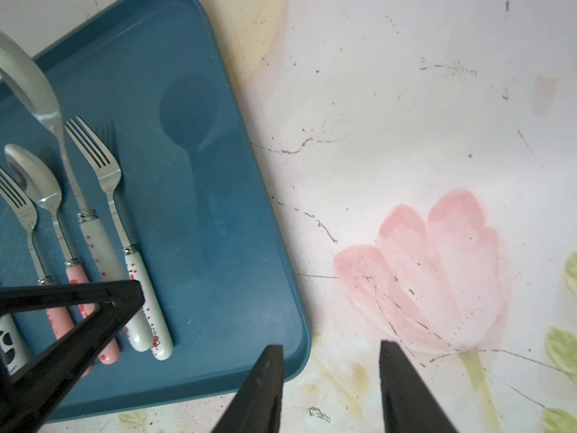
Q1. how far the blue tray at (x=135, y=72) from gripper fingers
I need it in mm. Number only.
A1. 226

